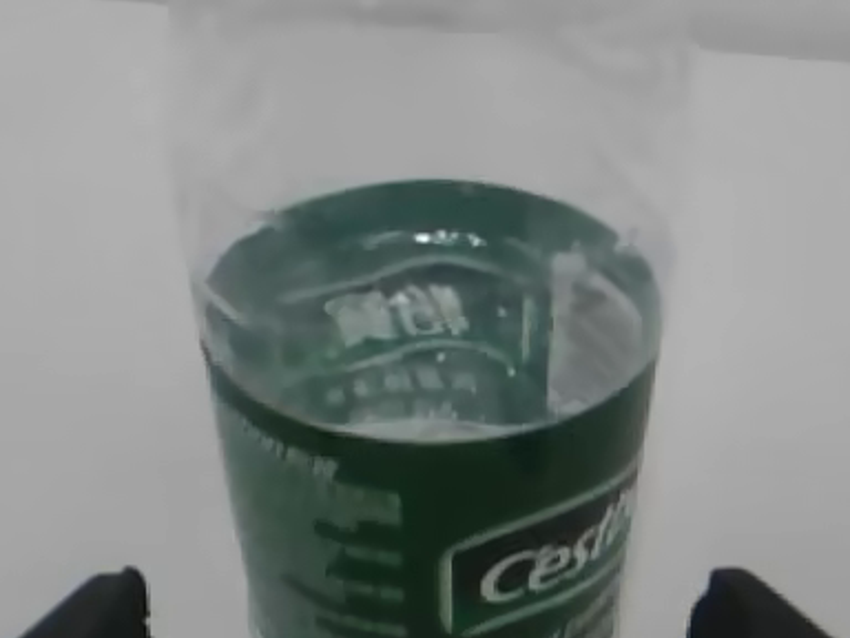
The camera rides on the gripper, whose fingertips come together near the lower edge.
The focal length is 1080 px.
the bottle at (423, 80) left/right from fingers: Right 10 mm
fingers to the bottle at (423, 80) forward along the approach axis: 300 mm
